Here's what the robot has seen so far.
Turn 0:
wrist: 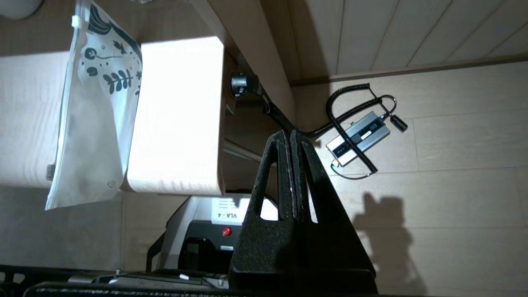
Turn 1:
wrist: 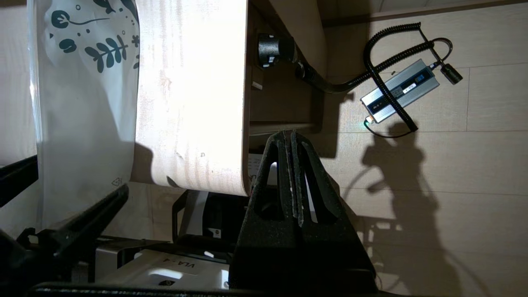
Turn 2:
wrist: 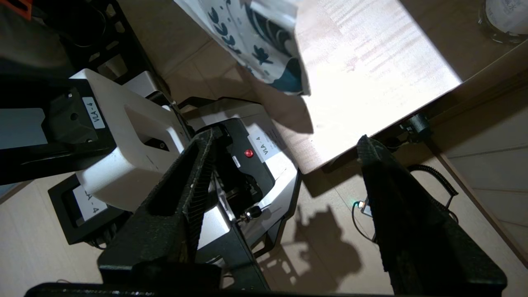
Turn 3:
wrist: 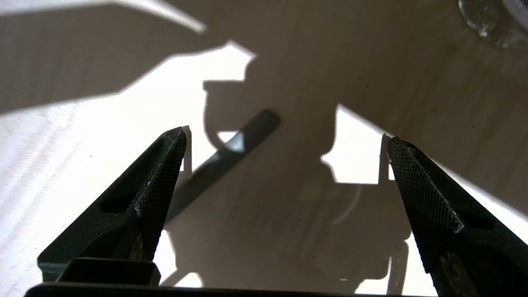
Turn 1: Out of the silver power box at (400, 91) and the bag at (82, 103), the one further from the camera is the silver power box.
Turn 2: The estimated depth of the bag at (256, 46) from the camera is 7.1 inches.
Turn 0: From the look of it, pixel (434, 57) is 35.7 inches from the camera.
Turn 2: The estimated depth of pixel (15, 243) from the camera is 52.1 inches.
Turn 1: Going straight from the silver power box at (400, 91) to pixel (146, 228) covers 47.9 inches.
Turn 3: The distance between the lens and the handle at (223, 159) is 5.1 inches.
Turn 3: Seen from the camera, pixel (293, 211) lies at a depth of 5.2 inches.
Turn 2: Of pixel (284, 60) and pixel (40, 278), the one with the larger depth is pixel (40, 278).
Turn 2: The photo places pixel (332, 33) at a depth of 13.2 inches.
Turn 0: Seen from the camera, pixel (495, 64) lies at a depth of 37.2 inches.
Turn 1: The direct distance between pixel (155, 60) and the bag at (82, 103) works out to 3.2 inches.
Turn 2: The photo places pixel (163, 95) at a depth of 21.2 inches.
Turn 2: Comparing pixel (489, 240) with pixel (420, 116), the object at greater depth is pixel (489, 240).
